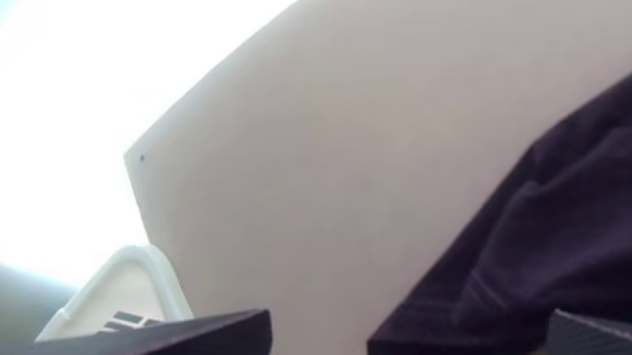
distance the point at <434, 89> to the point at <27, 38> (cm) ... 42.9
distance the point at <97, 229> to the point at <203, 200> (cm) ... 43.6
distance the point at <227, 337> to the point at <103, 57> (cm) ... 50.6
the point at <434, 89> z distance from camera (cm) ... 31.8
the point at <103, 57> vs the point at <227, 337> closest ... point at <227, 337>
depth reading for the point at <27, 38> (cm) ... 43.0
